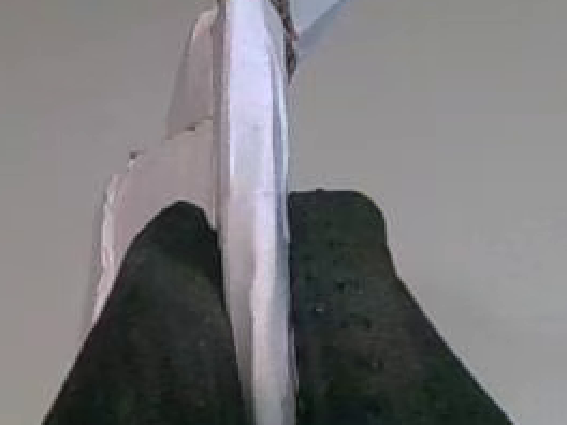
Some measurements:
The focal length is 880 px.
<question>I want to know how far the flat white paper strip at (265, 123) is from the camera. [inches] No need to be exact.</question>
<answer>The flat white paper strip at (265, 123) sits about 3 in away.</answer>
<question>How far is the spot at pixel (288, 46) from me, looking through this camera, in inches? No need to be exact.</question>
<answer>Estimated at 4 in.</answer>
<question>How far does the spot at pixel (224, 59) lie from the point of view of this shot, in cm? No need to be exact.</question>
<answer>About 9 cm from the camera.</answer>
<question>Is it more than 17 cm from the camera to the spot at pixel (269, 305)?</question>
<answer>No</answer>
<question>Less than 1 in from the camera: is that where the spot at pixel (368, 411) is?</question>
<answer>No</answer>
